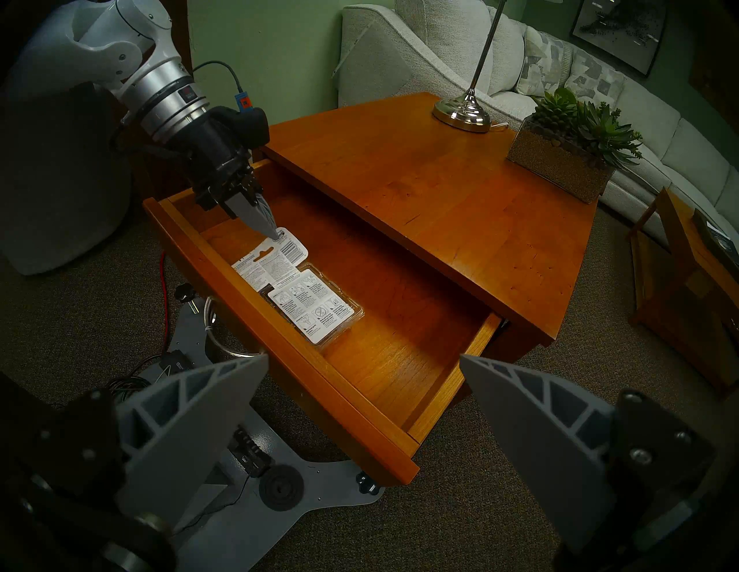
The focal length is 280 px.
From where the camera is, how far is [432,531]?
61.5cm

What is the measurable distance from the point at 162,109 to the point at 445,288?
0.425 meters

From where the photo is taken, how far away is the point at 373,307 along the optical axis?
400 millimetres

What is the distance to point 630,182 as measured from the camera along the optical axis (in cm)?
154.0

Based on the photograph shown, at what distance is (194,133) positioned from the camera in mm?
258

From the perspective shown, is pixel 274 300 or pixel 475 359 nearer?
pixel 475 359

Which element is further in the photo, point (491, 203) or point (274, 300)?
point (491, 203)

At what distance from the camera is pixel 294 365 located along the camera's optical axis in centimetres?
25.1

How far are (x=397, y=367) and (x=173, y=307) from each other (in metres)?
0.865

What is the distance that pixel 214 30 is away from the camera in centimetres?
56.4

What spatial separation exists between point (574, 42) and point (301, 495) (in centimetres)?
345.0

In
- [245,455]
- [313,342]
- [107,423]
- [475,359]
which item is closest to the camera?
[107,423]

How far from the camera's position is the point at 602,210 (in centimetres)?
177.8

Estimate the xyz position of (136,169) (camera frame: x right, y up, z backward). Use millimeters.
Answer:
(-646, 326, -692)

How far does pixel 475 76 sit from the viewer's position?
585mm

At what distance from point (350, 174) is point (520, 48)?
184.6 centimetres

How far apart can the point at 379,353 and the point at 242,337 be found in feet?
0.547

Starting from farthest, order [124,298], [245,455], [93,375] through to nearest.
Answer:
1. [124,298]
2. [93,375]
3. [245,455]

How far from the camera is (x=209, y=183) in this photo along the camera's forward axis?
0.283 metres

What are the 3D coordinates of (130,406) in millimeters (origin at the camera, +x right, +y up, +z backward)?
(-55, -29, -57)

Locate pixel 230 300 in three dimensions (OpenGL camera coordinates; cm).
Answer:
(-13.9, -1.8, -28.3)

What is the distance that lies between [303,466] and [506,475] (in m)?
0.574
